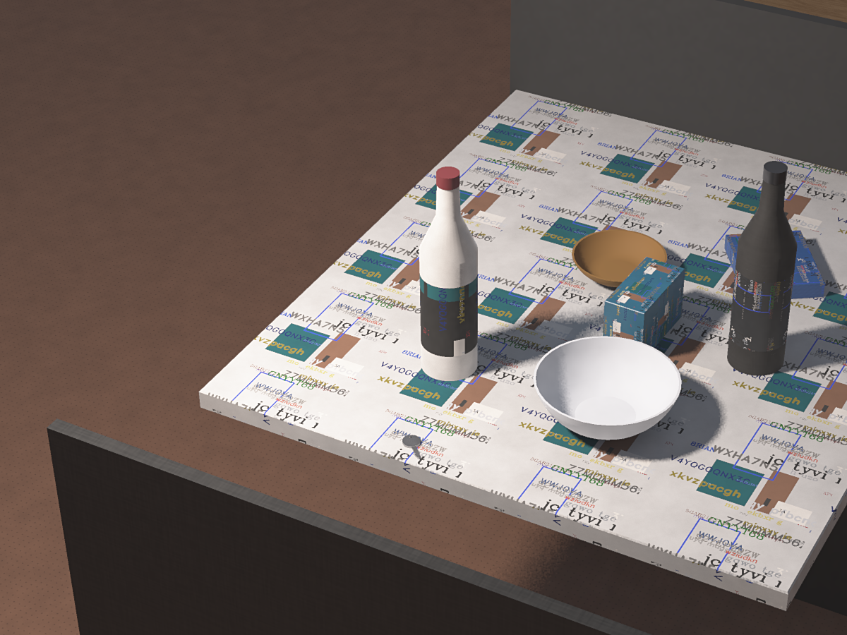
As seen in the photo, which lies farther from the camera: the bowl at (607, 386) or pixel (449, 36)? pixel (449, 36)
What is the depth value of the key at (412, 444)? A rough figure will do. roughly 2.5 metres
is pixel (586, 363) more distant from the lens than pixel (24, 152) no
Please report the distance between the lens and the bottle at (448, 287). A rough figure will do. roughly 2.5 metres
